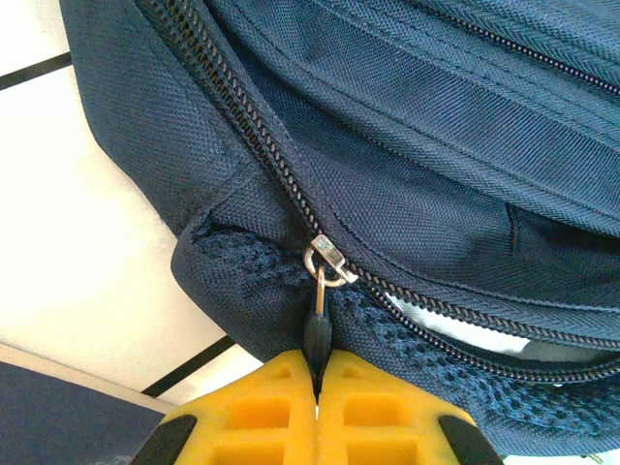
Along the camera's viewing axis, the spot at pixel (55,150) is 112 mm out.
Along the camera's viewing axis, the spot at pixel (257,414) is 71 mm out.
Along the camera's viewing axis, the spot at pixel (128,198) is 116 mm out.
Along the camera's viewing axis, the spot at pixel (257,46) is 112 mm out.
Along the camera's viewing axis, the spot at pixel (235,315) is 93 mm out.
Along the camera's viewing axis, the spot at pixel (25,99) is 111 mm out.
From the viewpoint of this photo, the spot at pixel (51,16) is 115 mm away.
